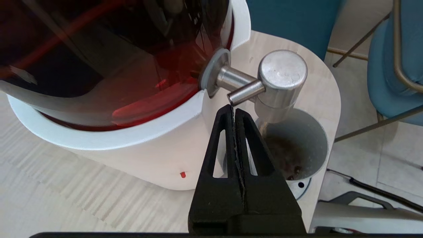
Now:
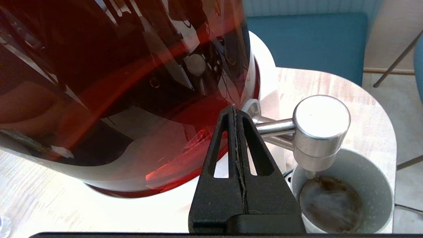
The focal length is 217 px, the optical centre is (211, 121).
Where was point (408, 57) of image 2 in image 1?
[366, 43]
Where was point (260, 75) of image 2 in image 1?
[235, 27]
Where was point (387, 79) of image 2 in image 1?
[345, 61]
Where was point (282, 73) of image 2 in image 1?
[254, 37]
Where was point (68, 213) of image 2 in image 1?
[16, 156]
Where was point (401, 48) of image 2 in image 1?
[362, 32]
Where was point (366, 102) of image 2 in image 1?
[324, 75]
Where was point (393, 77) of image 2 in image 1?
[350, 59]
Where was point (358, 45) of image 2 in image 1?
[327, 23]
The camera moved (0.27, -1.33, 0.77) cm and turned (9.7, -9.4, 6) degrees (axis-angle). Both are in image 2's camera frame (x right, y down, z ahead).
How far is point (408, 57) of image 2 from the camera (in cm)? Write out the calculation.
Match in image 1: (366, 43)
Lens distortion: small
With the camera's turn undone = (366, 43) rotated by (-9.7, 9.4, -6) degrees = (408, 56)
Parallax in y = 56 − 57 = -1 px, too small to triangulate
Estimated depth ≈ 110.0 cm
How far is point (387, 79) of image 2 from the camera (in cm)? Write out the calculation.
Match in image 1: (345, 61)
Lens distortion: small
With the camera's turn undone = (345, 61) rotated by (-9.7, 9.4, -6) degrees = (387, 78)
Parallax in y = 78 − 79 = -1 px, too small to triangulate
Estimated depth ≈ 120.0 cm
